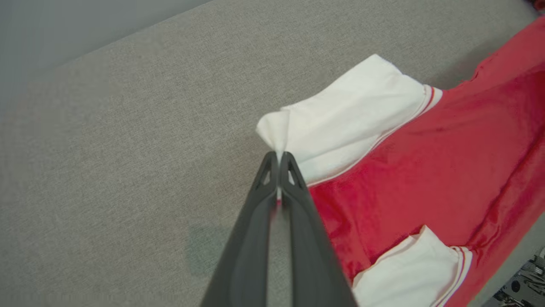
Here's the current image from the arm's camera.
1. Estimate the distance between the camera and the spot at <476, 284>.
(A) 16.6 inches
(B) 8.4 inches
(B)
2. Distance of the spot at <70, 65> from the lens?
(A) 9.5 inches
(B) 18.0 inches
(A)
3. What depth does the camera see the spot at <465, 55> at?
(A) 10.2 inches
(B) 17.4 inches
(A)
